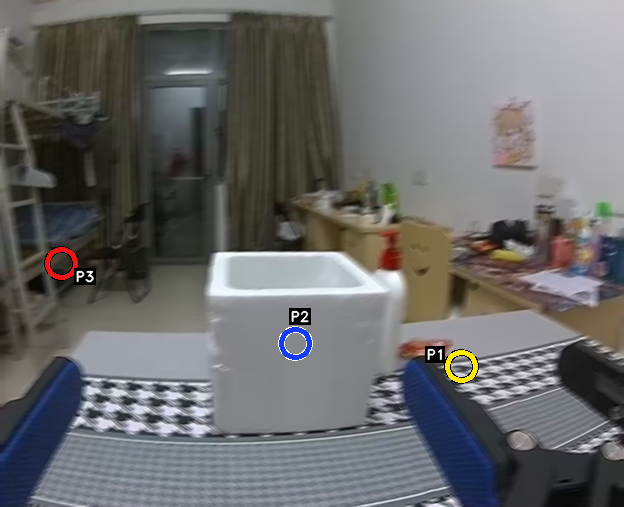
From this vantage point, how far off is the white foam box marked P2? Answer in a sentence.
The white foam box marked P2 sits about 36 cm away.

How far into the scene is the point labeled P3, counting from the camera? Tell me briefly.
About 269 cm from the camera.

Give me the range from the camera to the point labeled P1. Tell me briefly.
Somewhere near 54 cm.

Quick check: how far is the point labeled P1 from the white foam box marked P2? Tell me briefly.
Somewhere around 32 cm.

